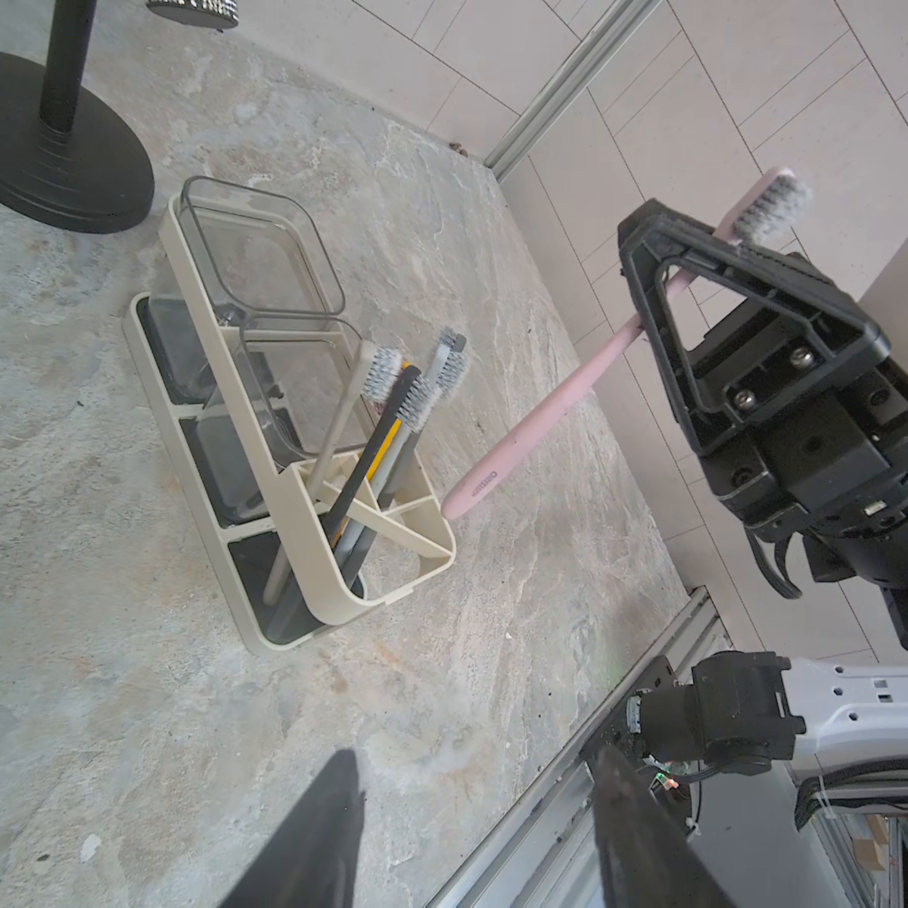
To line the gripper up with the pink toothbrush at pixel (775,200), it needs to move 9 cm to the right.
To line the gripper up with the black round-based stand at pixel (19,127), it needs to move 27 cm to the left.
To point right at the pink toothbrush at pixel (775,200), the image-frame shift for the gripper is up.
The remaining forward travel before the fingers are even with the black round-based stand at pixel (19,127) is 30 cm.
